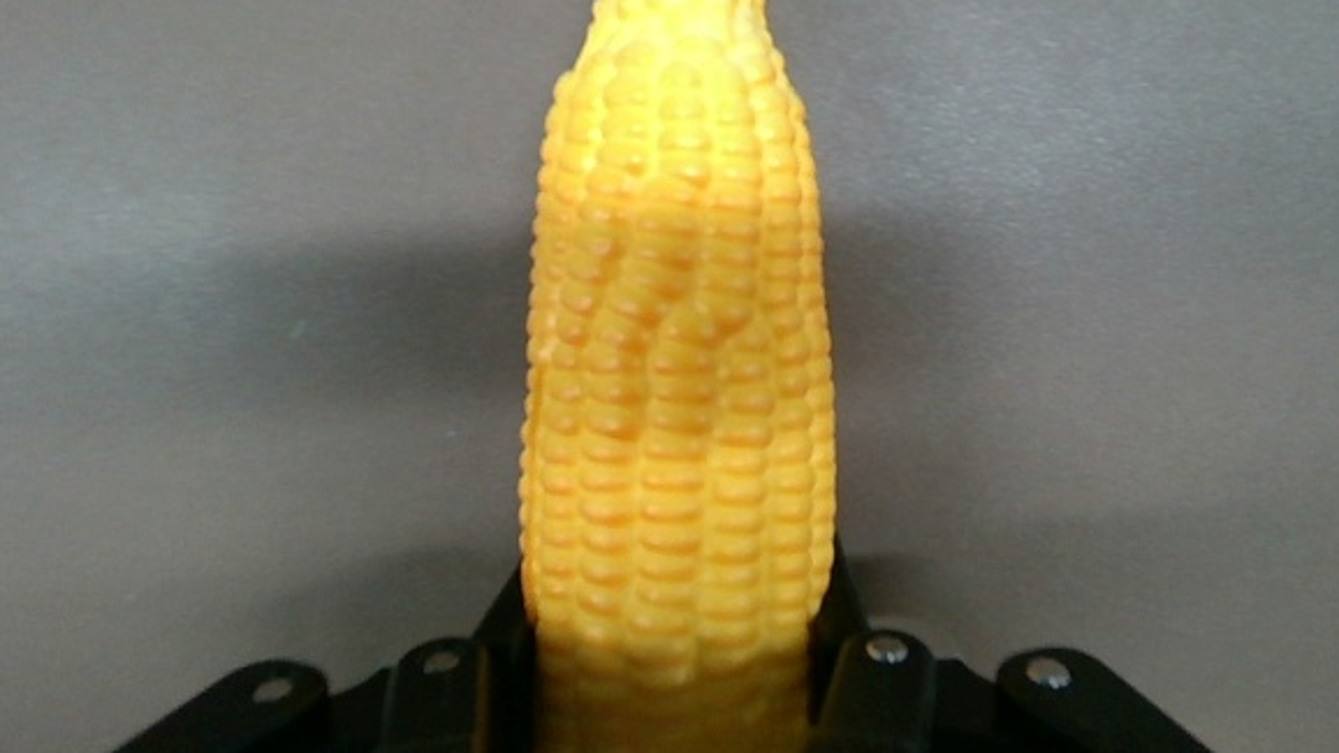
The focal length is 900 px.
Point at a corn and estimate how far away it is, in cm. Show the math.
Location: (677, 466)
Edge pixels: (529, 323), (825, 323)
Size in the image = 825 − 529 = 296 px
Actual size ≈ 4.1 cm
Distance = focal length × actual size / size in the image = 900 × 4.1 / 296 = 12.5 cm
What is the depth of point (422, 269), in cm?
15.2
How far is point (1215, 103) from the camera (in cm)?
14.5
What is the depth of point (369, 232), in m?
0.15
